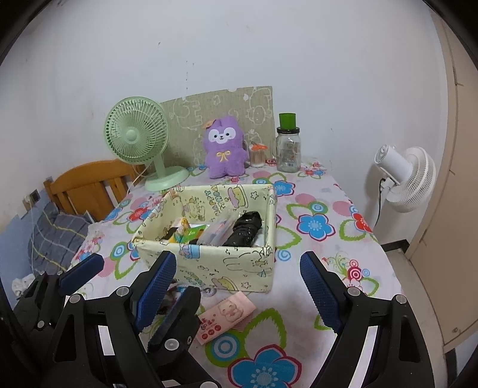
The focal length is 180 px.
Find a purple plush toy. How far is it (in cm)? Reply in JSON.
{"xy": [226, 149], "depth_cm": 56.9}
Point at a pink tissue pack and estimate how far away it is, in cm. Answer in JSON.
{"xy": [226, 316], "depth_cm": 21.5}
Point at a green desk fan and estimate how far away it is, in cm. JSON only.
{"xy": [140, 143], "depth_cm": 46.0}
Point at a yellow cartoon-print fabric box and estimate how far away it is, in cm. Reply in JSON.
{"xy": [226, 265], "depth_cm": 21.4}
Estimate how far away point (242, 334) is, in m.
0.199
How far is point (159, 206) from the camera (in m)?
0.304
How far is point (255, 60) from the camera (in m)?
0.498
